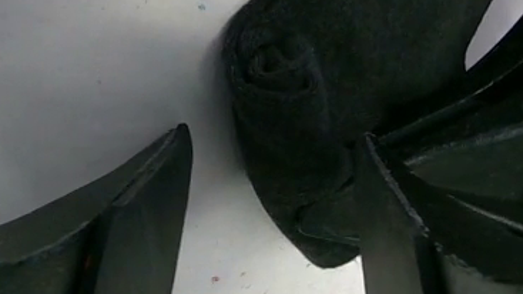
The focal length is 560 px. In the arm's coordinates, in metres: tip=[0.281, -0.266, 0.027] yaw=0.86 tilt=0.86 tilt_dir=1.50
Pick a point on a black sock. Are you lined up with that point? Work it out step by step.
Black sock: pixel (362, 30)
Where the gripper would land if lowered vertically: (247, 129)
Offset right in the picture ≈ 0.048 m
Offset up in the picture ≈ 0.018 m
Picture right, in the arm's axes = (cos(yaw), sin(yaw)) = (cos(0.86), sin(0.86)) = (0.652, 0.758)
Picture up, in the arm's axes = (-sin(yaw), cos(yaw)) = (-0.758, 0.652)
Move = offset right × picture right + offset up × picture up = 0.048 × (0.652, 0.758) + 0.018 × (-0.758, 0.652) = (0.018, 0.048) m
Goal = tip + move = (0.281, -0.266) + (0.018, 0.048) = (0.299, -0.218) m
Distance to move = √(0.018² + 0.048²) = 0.051 m
Lined up (within 0.02 m)? 0.051 ≥ 0.02, so no
